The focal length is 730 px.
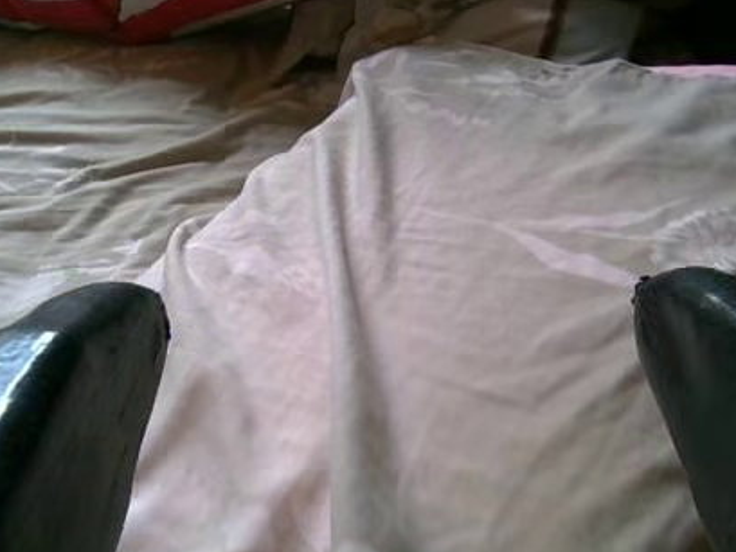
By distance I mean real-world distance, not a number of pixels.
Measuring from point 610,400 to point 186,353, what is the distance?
0.201m

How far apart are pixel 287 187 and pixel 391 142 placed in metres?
0.079

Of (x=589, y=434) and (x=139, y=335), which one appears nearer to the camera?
(x=139, y=335)

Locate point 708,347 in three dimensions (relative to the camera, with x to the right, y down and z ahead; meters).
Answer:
(0.040, 0.008, 0.084)

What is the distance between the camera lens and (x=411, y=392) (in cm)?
32.2

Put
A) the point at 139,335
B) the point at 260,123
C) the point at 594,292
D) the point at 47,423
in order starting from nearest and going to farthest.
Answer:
the point at 47,423 < the point at 139,335 < the point at 594,292 < the point at 260,123

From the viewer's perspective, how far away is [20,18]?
0.926m

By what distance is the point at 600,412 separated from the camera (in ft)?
0.956

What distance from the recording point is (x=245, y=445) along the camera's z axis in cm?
31.2

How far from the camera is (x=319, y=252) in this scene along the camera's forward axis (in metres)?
0.422

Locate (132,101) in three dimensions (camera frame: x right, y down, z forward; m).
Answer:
(-0.255, -0.187, 0.810)

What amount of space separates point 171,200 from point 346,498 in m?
0.465

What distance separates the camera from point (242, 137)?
74.0 cm

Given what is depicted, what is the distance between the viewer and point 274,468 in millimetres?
297

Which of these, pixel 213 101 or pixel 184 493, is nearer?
pixel 184 493

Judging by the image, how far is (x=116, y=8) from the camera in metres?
0.863

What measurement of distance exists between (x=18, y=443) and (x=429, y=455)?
0.790ft
